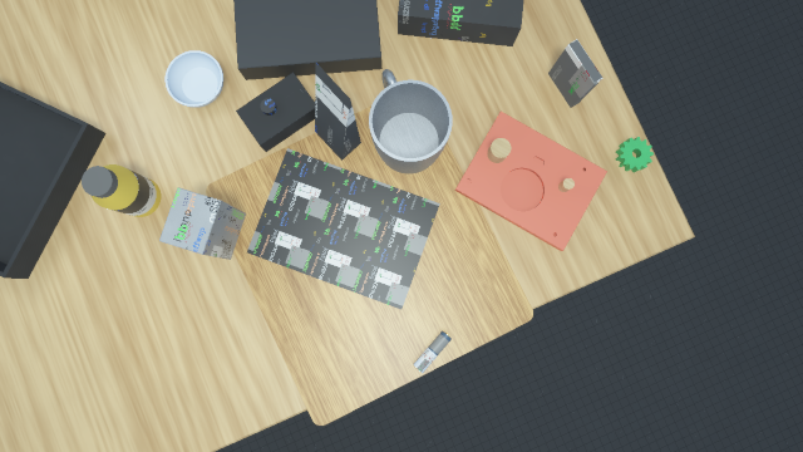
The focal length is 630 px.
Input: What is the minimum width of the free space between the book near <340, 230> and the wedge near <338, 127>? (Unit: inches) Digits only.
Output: 0.4
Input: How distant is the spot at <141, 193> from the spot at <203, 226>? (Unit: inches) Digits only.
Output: 4.2
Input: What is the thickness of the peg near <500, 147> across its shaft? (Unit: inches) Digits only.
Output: 0.9
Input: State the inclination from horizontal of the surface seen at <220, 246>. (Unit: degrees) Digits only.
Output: 90
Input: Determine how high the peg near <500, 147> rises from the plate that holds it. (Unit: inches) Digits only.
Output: 1.1
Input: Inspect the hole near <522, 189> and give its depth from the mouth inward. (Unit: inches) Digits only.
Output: 0.3
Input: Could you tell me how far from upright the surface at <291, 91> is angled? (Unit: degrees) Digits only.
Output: 90
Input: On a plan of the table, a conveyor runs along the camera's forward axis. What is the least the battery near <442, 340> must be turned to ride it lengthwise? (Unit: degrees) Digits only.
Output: 38
